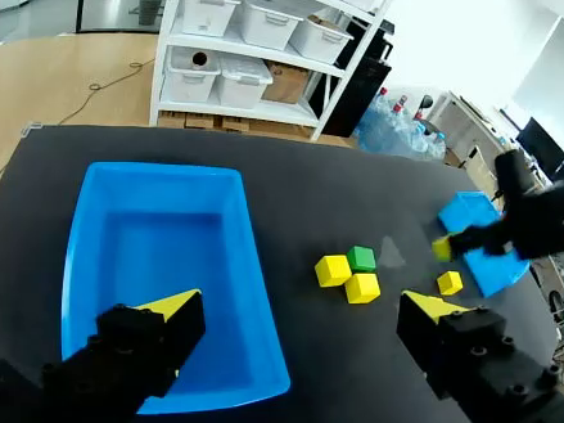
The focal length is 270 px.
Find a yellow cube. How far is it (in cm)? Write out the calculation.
Position in the image: (332, 268)
Endpoints: (316, 272), (350, 269)
Span in the image = √((350 - 316)² + (272 - 269)²) = 34 px
Actual span ≈ 4.1 cm
Depth = focal length · actual span / span in the image = 270 · 4.1 / 34 = 32.6 cm
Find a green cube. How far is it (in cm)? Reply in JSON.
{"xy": [360, 257], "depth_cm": 34.2}
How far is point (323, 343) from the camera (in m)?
0.273
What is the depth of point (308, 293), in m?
0.311
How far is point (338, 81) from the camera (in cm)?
161.8
